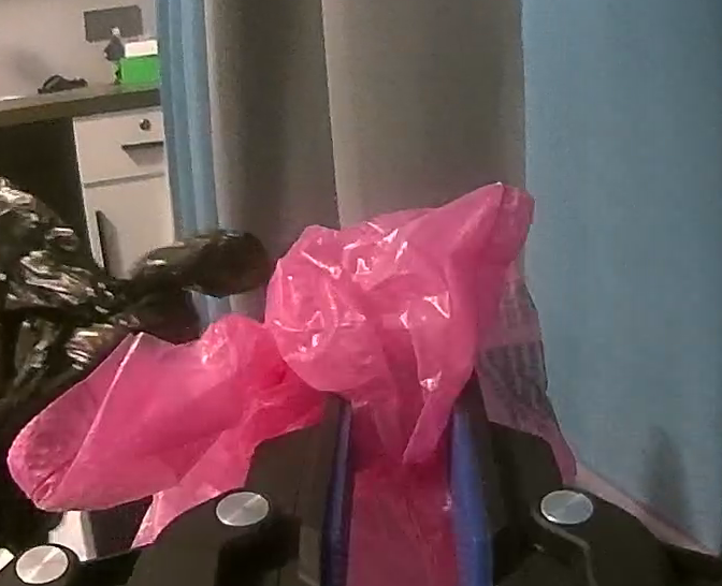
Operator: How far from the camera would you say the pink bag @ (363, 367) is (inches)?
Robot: 3.9in
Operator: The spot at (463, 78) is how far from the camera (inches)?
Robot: 12.2in
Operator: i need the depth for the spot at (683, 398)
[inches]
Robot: 8.5in
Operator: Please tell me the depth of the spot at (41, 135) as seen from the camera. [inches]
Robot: 52.1in
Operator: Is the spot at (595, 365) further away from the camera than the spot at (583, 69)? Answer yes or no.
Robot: Yes
